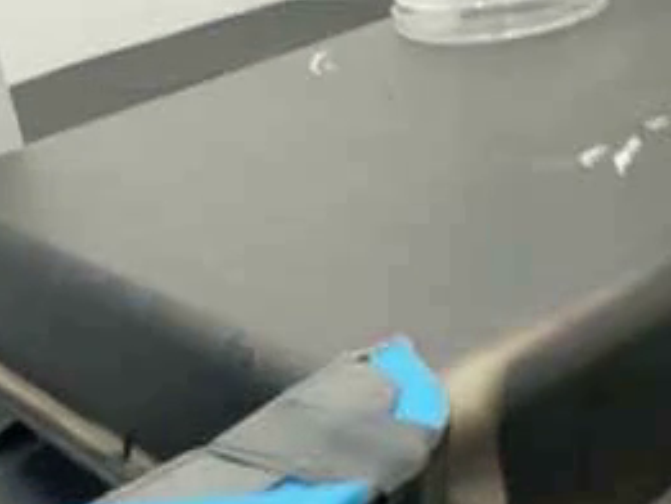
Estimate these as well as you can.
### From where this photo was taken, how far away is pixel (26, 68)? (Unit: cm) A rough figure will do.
Approximately 119cm

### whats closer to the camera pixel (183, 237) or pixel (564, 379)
Pixel (564, 379)

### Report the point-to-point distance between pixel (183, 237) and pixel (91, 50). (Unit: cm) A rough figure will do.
Approximately 98cm

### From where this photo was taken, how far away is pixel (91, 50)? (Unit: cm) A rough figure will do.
Approximately 122cm

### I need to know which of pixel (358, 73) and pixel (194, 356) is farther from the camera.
Pixel (358, 73)

